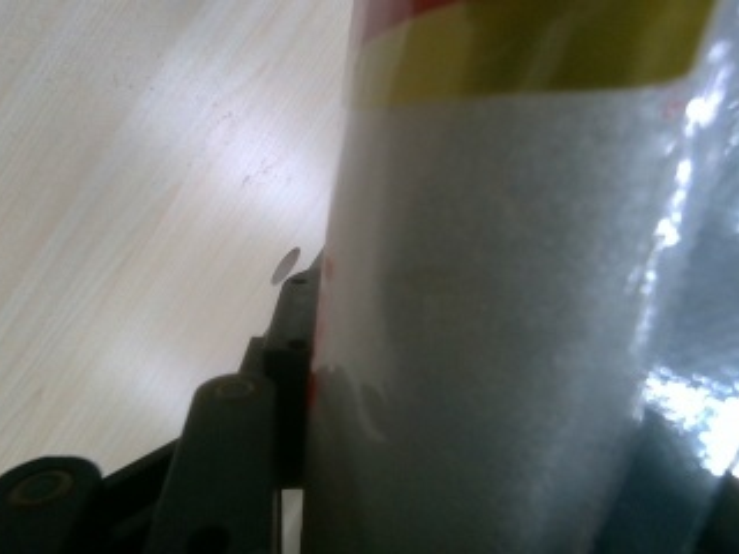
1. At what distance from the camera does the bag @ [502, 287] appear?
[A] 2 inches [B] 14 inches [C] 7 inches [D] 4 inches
[A] 2 inches
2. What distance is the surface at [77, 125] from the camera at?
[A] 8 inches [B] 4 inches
[A] 8 inches
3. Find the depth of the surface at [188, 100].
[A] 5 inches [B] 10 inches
[B] 10 inches
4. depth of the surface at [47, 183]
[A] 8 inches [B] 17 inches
[A] 8 inches
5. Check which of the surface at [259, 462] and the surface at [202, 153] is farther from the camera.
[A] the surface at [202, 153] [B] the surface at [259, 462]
[A] the surface at [202, 153]
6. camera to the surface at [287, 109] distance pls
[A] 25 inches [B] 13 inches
[B] 13 inches
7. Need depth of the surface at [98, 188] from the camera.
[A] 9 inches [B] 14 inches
[A] 9 inches
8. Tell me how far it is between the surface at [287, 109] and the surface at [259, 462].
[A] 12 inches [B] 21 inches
[A] 12 inches
